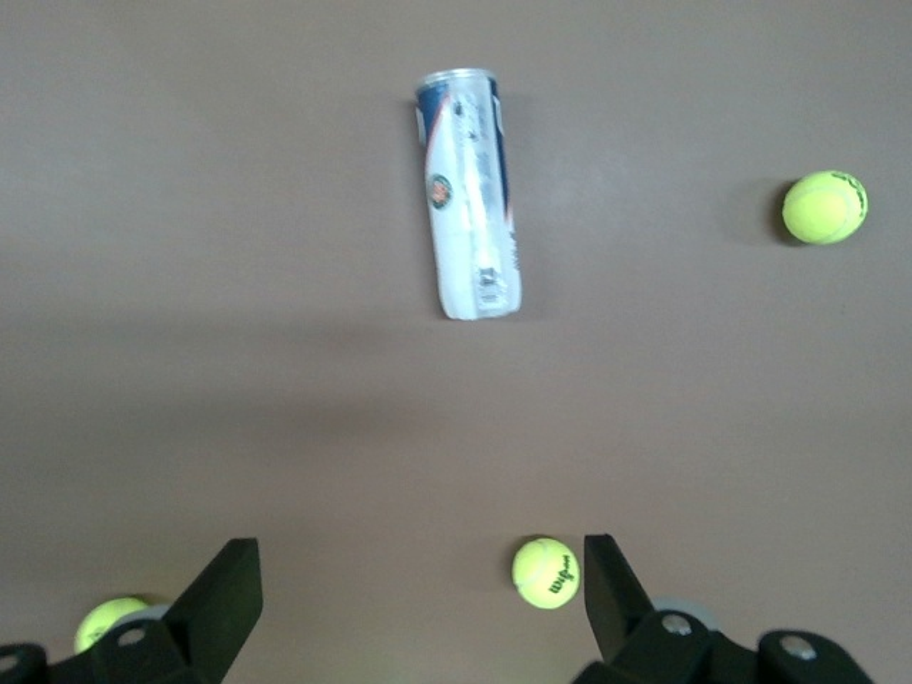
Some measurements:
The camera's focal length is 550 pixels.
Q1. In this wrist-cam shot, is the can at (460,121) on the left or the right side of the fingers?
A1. right

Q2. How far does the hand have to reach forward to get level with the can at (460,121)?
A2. 32.6cm

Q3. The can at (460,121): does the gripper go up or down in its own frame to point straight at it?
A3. up

